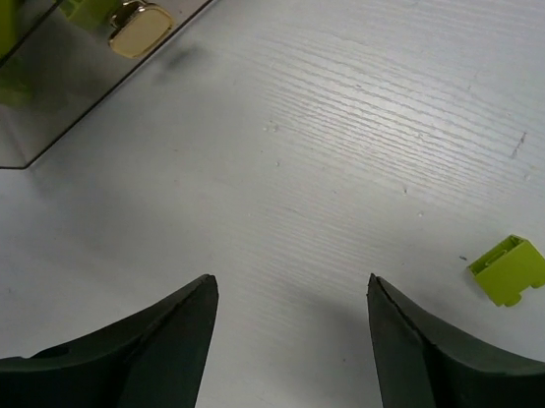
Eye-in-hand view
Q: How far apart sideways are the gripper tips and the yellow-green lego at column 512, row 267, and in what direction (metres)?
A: Approximately 0.106 m right.
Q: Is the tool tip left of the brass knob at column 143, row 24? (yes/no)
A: No.
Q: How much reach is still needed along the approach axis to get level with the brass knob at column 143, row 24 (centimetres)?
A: 14.7 cm in the pointing direction.
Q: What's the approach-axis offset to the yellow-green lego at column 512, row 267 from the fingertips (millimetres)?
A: Estimated 28 mm.
